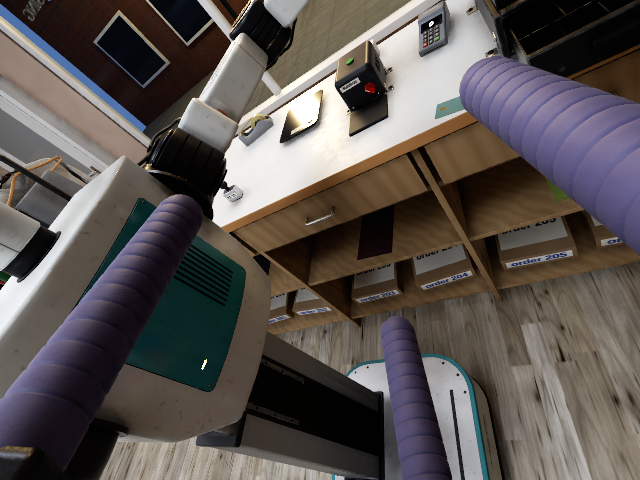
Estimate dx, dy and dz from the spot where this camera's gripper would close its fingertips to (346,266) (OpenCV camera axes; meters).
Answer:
(0.095, 0.114, 1.211)

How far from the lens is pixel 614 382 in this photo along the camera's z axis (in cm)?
103.4

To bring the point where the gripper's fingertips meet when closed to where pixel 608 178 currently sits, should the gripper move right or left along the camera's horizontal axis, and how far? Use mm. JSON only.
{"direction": "right", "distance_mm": 29}

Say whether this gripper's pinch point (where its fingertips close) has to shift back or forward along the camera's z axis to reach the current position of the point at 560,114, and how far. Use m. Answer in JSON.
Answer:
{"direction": "back", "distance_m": 0.080}

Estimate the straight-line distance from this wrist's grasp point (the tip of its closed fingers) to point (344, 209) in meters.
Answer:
0.879

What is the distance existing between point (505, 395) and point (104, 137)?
3.589 metres

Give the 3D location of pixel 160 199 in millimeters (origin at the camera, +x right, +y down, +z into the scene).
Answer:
(-220, -56, 463)

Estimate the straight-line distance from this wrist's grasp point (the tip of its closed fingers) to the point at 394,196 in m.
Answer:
0.843

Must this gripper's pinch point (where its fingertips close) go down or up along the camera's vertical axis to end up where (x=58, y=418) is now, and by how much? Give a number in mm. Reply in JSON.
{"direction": "down", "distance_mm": 41}

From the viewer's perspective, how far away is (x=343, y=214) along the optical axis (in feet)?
3.384

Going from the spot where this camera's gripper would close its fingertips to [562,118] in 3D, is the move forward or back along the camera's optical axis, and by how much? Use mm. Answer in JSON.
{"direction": "back", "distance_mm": 81}

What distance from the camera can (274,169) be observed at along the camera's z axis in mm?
1134

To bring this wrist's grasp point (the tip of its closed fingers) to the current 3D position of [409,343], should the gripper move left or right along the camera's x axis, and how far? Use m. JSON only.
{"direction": "right", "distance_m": 0.029}

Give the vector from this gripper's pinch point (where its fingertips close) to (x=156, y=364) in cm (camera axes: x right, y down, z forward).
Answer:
(-19.9, 15.0, 24.3)

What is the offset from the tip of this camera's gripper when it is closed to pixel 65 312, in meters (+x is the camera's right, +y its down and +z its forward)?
(-0.258, 0.078, 0.185)

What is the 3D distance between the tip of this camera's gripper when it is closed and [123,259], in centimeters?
8.2

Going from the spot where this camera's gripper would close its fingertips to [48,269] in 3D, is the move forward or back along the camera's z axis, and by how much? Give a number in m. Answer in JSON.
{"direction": "forward", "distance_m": 0.182}

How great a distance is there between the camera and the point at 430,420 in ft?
0.417

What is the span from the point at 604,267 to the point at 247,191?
124.7cm

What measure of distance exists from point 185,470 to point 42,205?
155.0 centimetres
